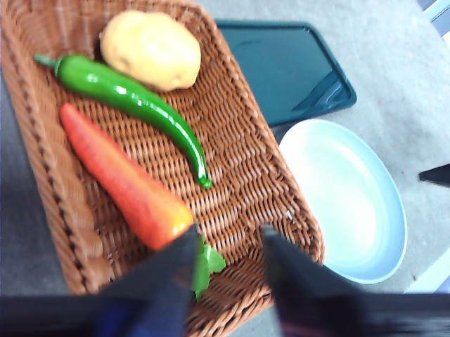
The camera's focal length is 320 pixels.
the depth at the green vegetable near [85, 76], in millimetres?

Roughly 260 millimetres.

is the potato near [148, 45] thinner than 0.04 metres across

No.

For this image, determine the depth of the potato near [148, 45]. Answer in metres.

Roughly 0.278 metres.

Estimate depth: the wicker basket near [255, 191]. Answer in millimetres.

Roughly 309 millimetres.

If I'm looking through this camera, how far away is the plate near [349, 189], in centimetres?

Roughly 42.0 centimetres.

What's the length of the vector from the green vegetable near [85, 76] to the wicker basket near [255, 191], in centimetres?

Roughly 17.8 centimetres.

